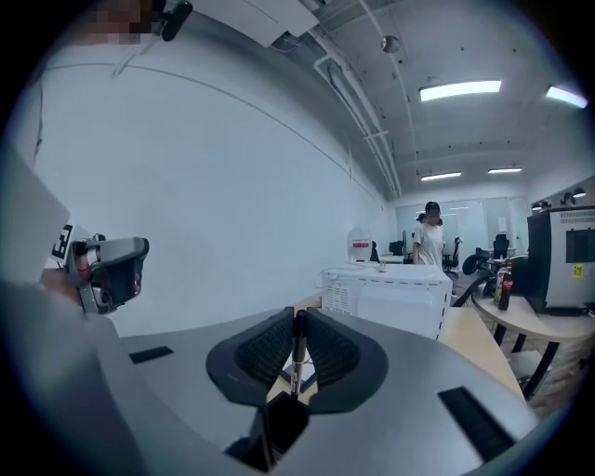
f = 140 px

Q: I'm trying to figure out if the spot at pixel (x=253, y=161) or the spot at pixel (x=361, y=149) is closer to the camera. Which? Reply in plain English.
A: The spot at pixel (x=253, y=161), it seems.
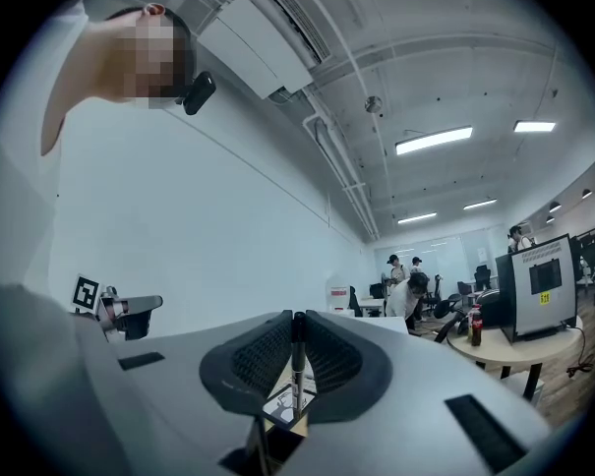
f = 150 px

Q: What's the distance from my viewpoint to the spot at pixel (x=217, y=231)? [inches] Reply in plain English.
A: Approximately 32.8 inches.
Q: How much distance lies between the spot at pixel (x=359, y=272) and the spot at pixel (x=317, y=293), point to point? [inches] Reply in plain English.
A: roughly 101.6 inches
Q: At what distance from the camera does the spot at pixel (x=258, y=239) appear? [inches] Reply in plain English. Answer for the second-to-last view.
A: It's roughly 33.3 inches from the lens.
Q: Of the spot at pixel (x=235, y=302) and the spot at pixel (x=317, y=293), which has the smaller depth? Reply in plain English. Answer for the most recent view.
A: The spot at pixel (x=235, y=302).
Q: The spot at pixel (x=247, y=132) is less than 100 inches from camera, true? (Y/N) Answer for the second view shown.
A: Y.
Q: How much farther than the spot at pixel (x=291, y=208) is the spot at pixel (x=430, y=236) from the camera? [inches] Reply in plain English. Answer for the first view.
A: Close to 8.2 inches.
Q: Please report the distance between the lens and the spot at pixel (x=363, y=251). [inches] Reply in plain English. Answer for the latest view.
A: 191.4 inches, roughly.
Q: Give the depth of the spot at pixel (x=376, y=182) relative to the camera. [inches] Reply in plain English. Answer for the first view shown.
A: About 143.7 inches.
